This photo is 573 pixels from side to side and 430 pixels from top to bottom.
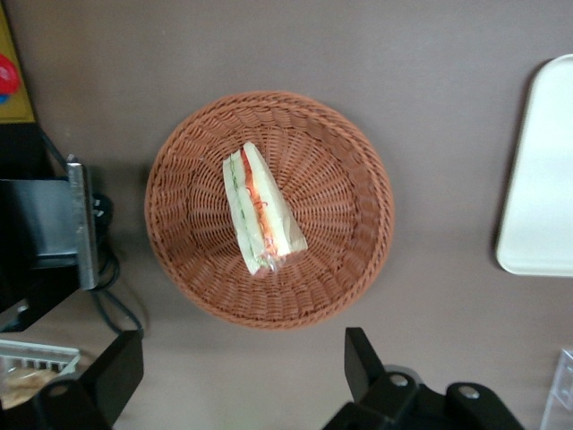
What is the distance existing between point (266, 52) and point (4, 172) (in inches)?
12.83

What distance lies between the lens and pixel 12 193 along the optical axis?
0.392m

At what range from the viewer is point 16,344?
0.554 m

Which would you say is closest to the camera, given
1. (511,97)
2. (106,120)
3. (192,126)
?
(192,126)

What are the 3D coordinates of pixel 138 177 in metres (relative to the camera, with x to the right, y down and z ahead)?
(-0.200, -0.056, 0.461)

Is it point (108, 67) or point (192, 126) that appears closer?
point (192, 126)

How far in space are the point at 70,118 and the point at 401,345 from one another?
55.3cm

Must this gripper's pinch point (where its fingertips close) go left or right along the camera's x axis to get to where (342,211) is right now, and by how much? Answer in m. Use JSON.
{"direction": "right", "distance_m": 0.080}

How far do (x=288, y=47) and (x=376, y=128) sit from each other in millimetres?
141

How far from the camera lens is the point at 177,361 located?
1.805ft

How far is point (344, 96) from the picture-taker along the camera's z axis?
0.414 m

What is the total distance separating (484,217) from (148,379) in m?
0.564

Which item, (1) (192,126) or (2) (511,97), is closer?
(1) (192,126)

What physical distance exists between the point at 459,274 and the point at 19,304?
547 mm

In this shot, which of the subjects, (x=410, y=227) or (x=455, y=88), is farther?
(x=410, y=227)

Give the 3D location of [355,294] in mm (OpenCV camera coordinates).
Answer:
(83, 92, 428)

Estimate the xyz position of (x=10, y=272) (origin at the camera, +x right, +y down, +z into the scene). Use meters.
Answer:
(-0.313, 0.060, 0.388)

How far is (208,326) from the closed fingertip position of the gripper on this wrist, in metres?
0.395

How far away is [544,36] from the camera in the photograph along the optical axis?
38.3cm

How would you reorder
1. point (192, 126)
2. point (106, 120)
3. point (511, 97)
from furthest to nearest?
point (106, 120) → point (511, 97) → point (192, 126)

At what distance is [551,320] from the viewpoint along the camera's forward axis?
0.488m

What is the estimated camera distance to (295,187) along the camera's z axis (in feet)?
1.410

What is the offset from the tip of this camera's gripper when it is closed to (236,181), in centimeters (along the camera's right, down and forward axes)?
(-4.7, -9.6, 22.9)

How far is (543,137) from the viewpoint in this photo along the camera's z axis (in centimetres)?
41.2

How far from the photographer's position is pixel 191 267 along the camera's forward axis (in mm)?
456

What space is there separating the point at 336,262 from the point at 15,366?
1.776 feet

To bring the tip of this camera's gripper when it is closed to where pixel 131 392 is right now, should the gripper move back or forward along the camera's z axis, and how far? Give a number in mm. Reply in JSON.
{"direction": "back", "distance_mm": 30}
